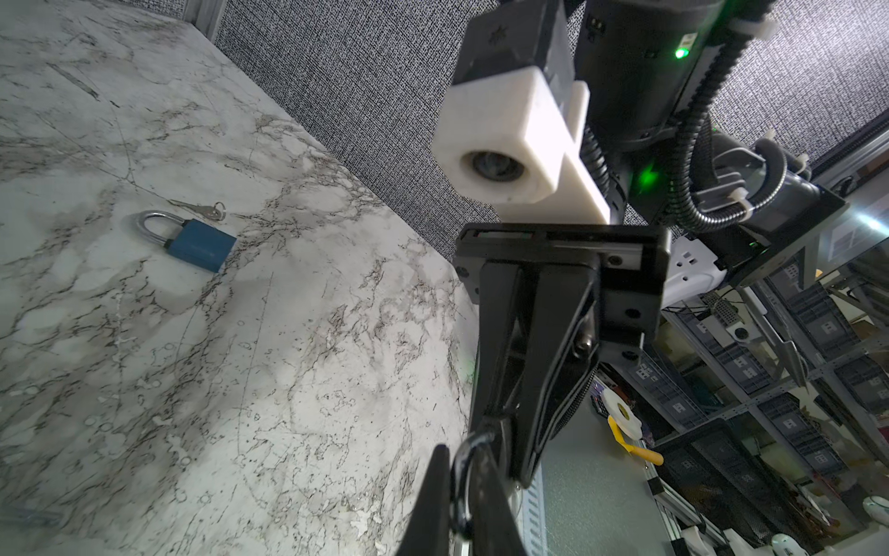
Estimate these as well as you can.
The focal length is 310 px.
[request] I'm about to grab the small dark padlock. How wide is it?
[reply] About 37 mm.
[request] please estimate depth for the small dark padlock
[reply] Approximately 287 mm.
